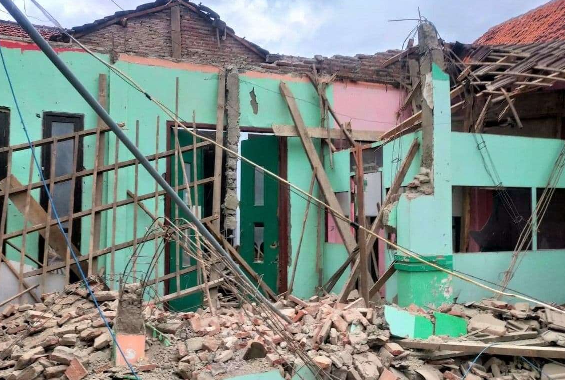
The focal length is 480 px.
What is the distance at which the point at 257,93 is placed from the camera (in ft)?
29.1

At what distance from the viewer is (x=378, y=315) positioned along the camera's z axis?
6033 millimetres

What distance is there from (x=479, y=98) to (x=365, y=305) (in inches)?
171

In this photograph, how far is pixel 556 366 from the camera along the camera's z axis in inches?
208

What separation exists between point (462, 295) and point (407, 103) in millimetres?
3946

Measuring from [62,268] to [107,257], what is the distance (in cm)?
79

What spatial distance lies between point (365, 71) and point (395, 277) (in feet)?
14.4

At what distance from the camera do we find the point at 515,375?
5.24m

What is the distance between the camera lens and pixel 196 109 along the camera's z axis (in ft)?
27.6

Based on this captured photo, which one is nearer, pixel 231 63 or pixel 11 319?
pixel 11 319

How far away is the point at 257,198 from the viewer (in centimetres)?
978

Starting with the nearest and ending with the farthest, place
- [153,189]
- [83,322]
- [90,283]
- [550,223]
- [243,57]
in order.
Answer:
[83,322], [90,283], [153,189], [550,223], [243,57]

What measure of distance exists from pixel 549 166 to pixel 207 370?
6.94 meters

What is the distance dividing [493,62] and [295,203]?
4.40m

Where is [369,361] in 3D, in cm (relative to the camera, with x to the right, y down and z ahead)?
(94, 186, 517)

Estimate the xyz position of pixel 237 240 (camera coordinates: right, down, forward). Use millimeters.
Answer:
(-923, 1019, 9726)

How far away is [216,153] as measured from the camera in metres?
7.97

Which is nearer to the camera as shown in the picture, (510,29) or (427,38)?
(427,38)

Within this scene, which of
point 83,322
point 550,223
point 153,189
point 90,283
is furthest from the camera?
point 550,223

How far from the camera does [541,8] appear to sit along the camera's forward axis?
45.7 feet

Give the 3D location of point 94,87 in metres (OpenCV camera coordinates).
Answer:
(-3.05, -1.66, 7.75)

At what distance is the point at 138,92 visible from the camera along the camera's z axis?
315 inches

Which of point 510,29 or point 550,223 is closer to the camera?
point 550,223
